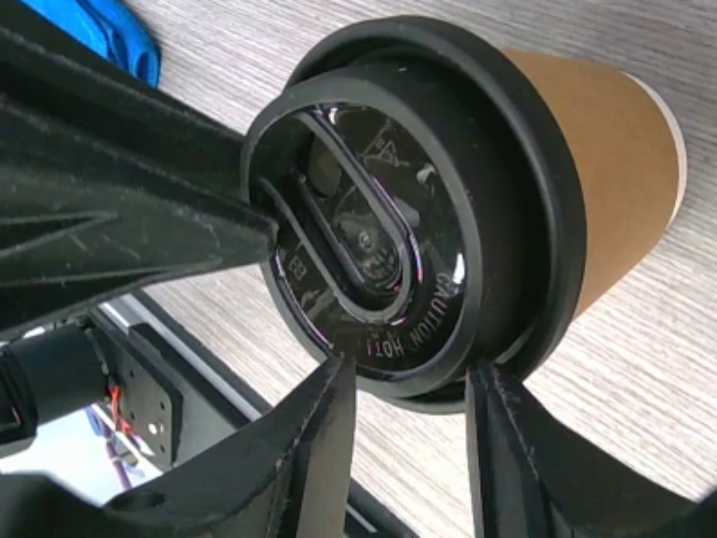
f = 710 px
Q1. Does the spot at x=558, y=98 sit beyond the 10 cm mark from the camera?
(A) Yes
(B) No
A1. A

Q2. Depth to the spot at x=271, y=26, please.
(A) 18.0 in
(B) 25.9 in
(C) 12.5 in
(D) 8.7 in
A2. C

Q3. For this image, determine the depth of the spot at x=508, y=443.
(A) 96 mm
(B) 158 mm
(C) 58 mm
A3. A

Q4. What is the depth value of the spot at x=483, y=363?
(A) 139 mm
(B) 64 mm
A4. A

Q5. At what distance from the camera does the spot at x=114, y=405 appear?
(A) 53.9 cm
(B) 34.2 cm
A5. A

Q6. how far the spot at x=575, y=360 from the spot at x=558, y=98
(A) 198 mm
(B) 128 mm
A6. B

